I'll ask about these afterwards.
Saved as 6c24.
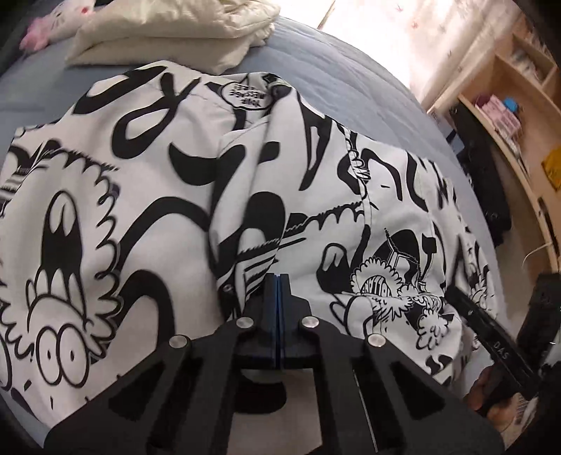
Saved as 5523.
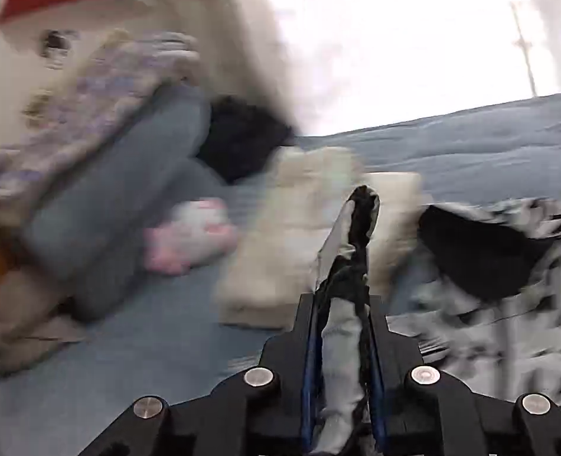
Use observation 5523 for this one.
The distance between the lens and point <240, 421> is 66 millimeters.
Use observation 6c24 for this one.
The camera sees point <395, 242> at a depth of 180 millimeters.
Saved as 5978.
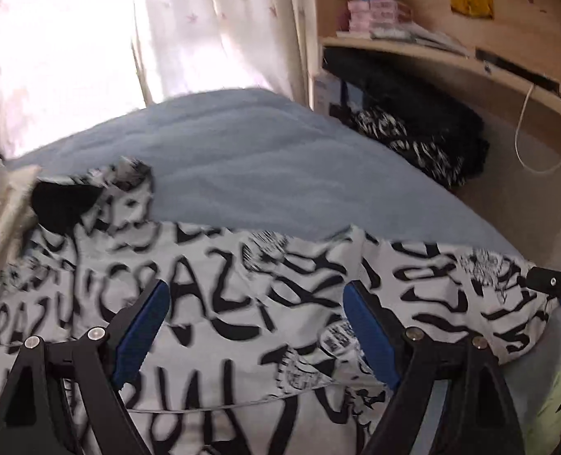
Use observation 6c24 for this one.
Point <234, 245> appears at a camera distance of 121 millimeters.
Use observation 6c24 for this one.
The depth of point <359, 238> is 165 millimeters.
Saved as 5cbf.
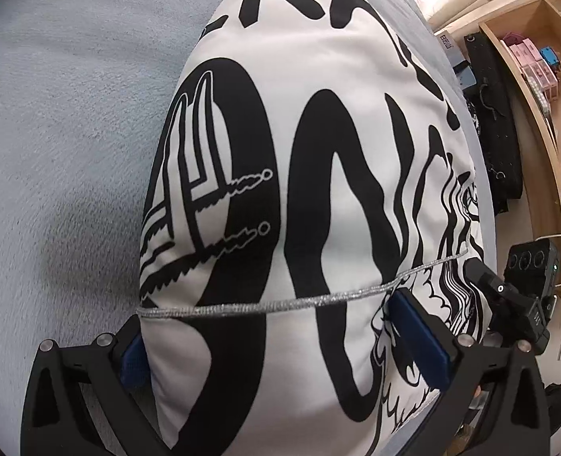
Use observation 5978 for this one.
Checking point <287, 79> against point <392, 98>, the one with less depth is point <392, 98>.
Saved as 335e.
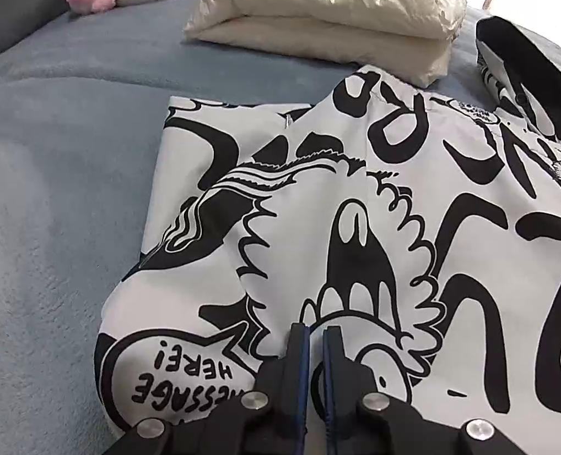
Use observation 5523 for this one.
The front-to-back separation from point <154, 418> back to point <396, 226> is 482 millimeters.
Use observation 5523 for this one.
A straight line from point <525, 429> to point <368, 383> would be 40 millimeters long.
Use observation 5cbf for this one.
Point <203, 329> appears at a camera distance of 66 millimeters.
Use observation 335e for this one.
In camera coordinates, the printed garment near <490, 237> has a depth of 166 millimeters.
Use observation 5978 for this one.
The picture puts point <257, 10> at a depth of 1104 millimeters.
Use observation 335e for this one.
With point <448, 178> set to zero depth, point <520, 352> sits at -70 millimeters.
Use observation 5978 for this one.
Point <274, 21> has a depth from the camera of 1181 millimeters.
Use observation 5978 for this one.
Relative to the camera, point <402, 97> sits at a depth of 960 millimeters.
